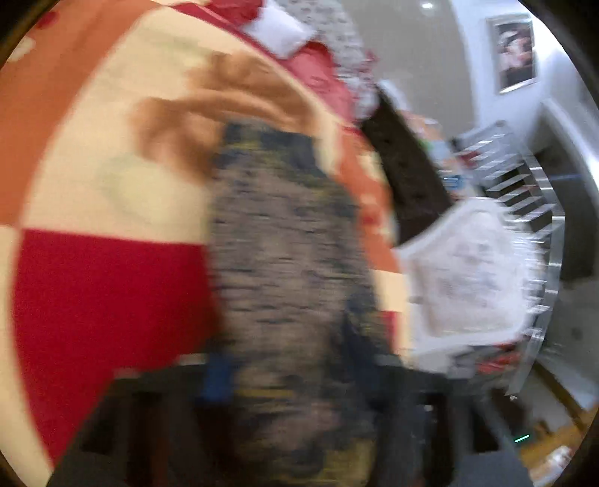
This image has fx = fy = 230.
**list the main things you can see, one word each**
cloth, bedspread, chair, rack, picture, gripper

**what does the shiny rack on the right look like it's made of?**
shiny metal

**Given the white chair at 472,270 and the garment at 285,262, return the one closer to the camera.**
the garment

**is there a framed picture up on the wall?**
yes, there's one near the top right.

